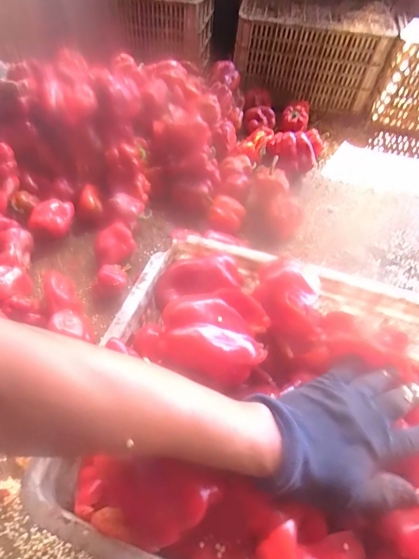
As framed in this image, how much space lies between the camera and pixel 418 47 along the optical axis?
112.4cm

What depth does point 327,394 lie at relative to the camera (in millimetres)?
345

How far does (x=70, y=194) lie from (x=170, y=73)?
514mm

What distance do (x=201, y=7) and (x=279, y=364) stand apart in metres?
1.584

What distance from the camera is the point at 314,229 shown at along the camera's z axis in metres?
0.917

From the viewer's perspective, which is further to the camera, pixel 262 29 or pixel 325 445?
pixel 262 29

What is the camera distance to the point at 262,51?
1285 mm

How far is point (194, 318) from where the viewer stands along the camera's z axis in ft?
1.193

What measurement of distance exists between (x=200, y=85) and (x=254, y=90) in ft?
0.756

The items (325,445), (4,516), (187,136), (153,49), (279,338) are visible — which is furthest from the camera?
(153,49)

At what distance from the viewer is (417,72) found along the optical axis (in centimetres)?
116.4

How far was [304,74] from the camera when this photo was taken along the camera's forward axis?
1.312 meters

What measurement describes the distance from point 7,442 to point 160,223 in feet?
2.431

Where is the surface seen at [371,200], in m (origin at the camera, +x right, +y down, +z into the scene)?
(0.453, -0.222, 1.021)

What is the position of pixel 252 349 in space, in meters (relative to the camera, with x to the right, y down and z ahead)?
(0.043, 0.071, 0.359)

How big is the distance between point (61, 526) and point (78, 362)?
0.154 m

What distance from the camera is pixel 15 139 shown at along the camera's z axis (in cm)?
112.4

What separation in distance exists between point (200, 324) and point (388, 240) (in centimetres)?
73.3

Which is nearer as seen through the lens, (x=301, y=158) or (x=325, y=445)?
(x=325, y=445)

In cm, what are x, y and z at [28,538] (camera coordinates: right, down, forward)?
(-25.9, 36.9, 48.5)

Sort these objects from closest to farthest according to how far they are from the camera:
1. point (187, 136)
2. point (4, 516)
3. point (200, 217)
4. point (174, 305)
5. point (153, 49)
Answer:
point (174, 305) → point (4, 516) → point (200, 217) → point (187, 136) → point (153, 49)

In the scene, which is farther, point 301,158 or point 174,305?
point 301,158

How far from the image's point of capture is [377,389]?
0.361 m
